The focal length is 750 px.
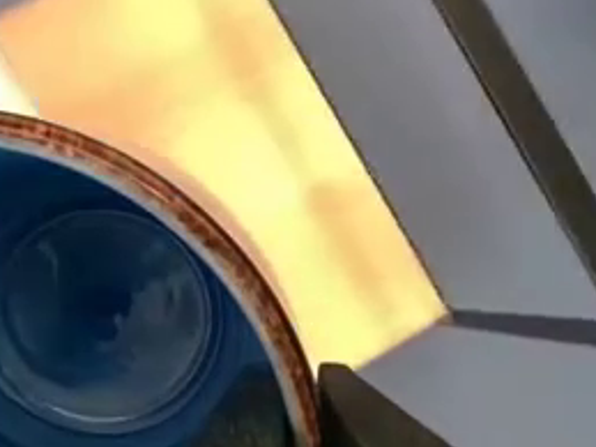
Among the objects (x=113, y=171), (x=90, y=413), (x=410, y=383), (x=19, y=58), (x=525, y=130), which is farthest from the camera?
(x=410, y=383)

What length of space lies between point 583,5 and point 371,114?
0.385 feet

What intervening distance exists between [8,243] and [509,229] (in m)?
0.272

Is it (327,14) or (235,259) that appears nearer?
(235,259)

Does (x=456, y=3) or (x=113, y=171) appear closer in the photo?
(x=113, y=171)

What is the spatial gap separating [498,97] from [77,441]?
123 mm

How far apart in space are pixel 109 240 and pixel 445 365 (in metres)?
0.240

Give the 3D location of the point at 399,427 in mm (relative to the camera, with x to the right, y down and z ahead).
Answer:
(11, 23, 83)

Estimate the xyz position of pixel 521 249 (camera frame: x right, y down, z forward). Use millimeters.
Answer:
(106, 13, 367)

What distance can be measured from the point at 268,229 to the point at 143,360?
6.16 inches

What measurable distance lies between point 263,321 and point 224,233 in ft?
0.035

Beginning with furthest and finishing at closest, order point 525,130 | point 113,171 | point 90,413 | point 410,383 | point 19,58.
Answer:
point 410,383 → point 19,58 → point 525,130 → point 90,413 → point 113,171

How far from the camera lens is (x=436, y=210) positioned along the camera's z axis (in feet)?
1.192

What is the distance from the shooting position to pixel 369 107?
36.3 cm

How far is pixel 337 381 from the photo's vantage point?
0.318ft

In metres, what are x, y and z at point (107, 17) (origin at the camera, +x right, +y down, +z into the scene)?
(-0.079, -0.085, 0.305)

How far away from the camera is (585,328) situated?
209 mm

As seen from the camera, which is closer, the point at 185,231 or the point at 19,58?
the point at 185,231

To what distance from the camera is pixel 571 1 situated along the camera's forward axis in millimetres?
380

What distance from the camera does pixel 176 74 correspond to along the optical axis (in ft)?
1.007

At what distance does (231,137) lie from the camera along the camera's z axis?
1.010 feet

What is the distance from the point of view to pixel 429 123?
0.366 metres

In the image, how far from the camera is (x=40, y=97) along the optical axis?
0.299 meters
